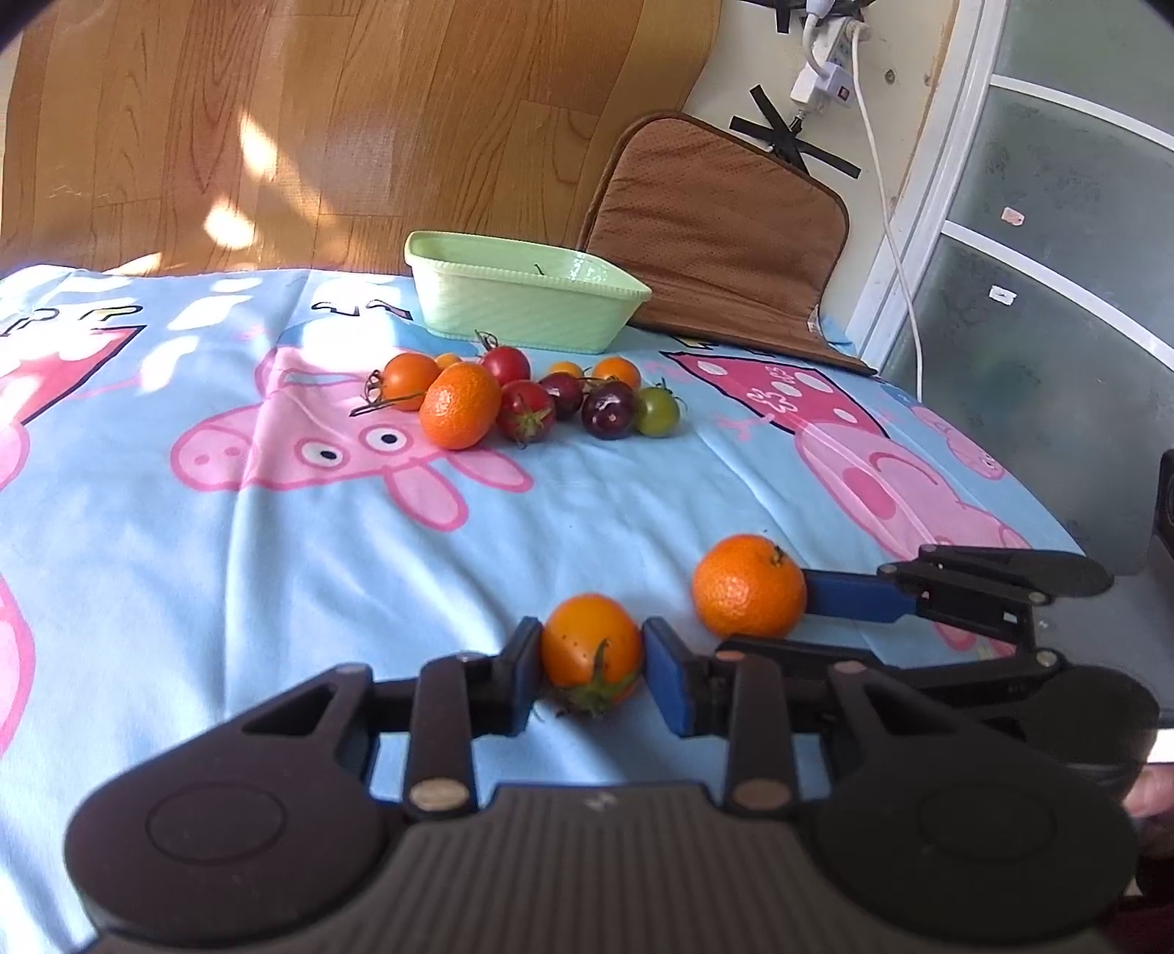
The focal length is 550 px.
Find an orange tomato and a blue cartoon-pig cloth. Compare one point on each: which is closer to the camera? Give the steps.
Orange tomato: at (591, 650), depth ≈ 13.8 cm
Blue cartoon-pig cloth: at (220, 514), depth ≈ 16.3 cm
Compare the depths: 13.8 < 16.3
Closer: orange tomato
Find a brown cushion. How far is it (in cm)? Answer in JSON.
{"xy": [719, 235], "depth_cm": 59.2}
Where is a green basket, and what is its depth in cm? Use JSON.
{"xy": [513, 301], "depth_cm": 33.0}
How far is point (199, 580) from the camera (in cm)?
14.0
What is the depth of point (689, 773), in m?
0.14
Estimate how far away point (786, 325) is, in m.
0.67
